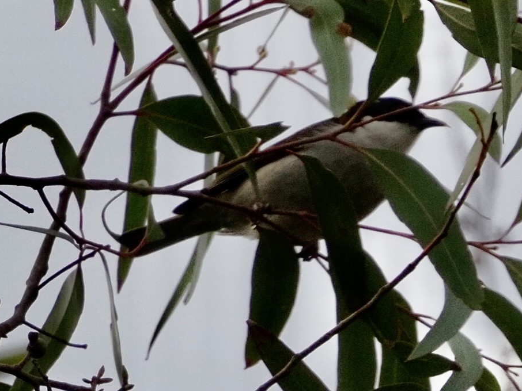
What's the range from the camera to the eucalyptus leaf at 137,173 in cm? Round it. 48
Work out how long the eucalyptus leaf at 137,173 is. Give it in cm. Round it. 8
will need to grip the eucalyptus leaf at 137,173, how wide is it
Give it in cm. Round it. 1
